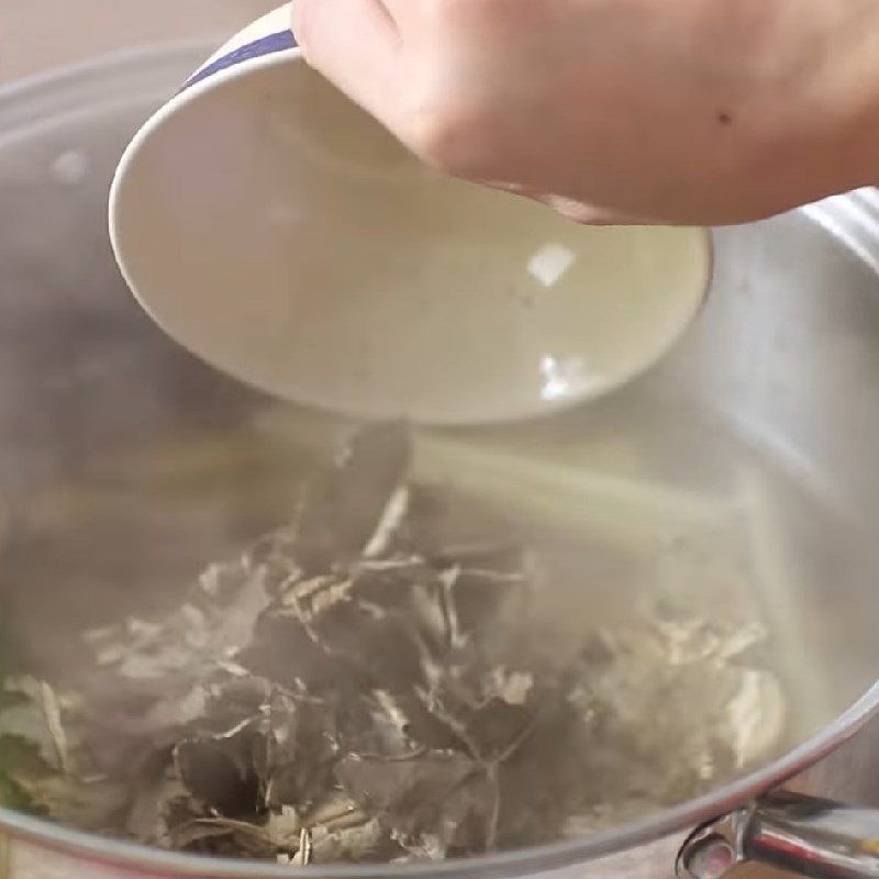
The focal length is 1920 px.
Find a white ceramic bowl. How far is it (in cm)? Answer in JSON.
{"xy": [378, 259], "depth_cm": 39.1}
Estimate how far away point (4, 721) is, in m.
0.362
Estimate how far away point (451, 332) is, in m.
0.399
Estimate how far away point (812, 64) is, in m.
0.226
